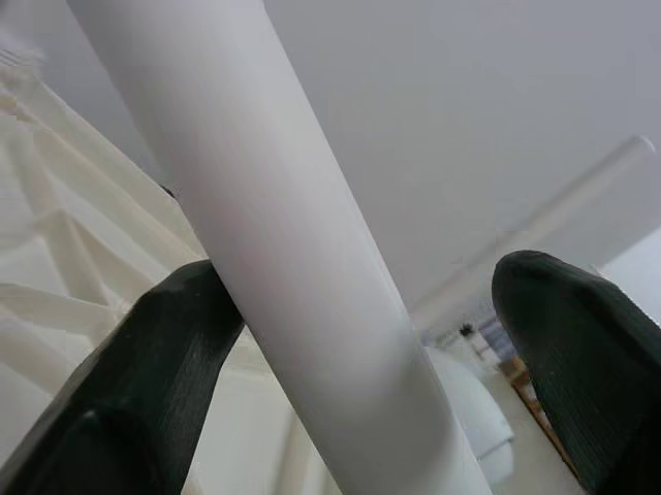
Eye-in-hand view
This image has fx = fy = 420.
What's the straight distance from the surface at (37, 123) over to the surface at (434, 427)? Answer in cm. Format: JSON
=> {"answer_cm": 50.0}
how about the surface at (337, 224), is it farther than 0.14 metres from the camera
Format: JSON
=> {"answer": false}
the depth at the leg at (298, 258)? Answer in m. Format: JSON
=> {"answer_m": 0.073}
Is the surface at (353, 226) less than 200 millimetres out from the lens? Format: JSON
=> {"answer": true}
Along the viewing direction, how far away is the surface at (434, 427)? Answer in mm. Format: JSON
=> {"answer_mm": 80}
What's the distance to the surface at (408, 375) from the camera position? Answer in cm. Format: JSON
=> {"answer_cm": 7.9}
